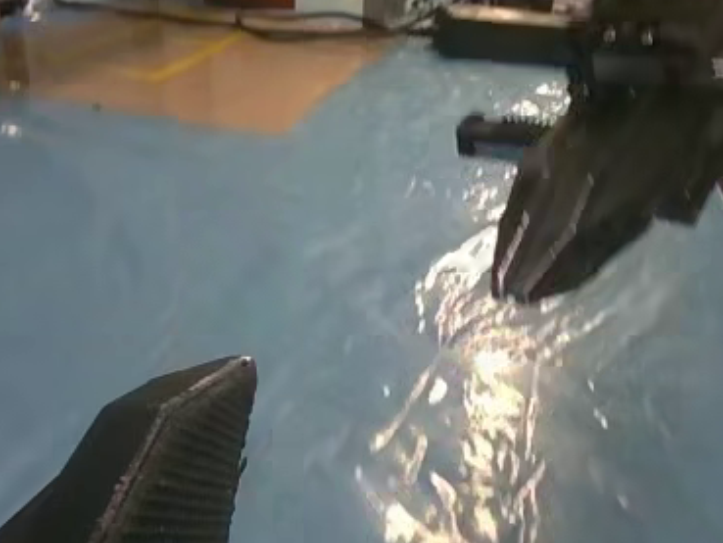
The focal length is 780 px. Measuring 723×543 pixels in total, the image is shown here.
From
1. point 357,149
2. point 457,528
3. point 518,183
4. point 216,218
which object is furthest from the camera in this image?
point 357,149

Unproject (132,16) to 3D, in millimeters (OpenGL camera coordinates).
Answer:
(-263, 295, -933)

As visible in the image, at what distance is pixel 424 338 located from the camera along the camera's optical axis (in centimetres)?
34.8

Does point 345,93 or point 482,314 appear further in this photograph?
point 345,93

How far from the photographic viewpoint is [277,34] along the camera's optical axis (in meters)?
0.87

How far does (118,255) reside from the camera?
15.82 inches

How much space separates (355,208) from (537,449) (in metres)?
0.22

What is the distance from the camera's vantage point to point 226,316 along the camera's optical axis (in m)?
0.35

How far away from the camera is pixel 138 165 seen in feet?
1.68

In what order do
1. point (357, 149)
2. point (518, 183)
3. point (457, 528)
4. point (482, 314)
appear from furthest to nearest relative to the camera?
point (357, 149) → point (482, 314) → point (457, 528) → point (518, 183)

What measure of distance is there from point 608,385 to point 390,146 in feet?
0.97

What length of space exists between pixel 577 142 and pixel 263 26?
75.3 cm

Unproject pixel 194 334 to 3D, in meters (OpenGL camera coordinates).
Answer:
(-0.071, -0.027, -0.339)

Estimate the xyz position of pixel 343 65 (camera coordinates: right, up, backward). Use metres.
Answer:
(-0.016, 0.201, -0.774)

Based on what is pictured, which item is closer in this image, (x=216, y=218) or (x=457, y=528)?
(x=457, y=528)

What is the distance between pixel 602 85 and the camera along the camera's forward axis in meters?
0.20

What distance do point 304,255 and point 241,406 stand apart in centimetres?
31.1

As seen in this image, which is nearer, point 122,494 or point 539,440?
point 122,494

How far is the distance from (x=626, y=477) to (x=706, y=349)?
10.7cm

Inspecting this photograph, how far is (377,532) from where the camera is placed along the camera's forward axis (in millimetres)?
243

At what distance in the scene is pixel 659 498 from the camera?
25.7 cm

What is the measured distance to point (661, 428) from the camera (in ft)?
0.95

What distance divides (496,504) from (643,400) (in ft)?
0.30
